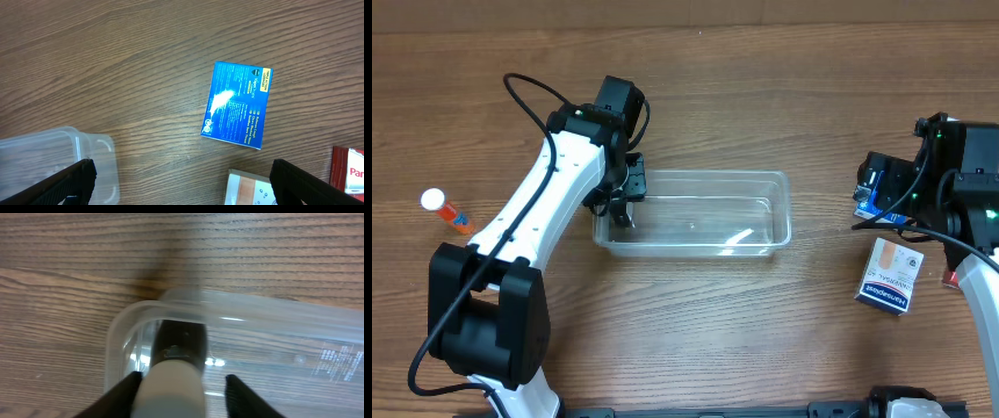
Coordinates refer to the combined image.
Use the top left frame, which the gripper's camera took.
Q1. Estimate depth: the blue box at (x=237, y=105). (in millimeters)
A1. About 259 mm.

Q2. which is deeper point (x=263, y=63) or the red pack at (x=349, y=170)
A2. Point (x=263, y=63).

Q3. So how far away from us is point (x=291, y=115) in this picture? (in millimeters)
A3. About 270 mm.

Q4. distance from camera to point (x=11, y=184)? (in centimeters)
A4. About 32.7 cm.

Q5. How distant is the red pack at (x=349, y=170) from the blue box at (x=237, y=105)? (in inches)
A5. About 5.9 in.

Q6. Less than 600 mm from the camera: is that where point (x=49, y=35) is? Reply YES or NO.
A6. YES.

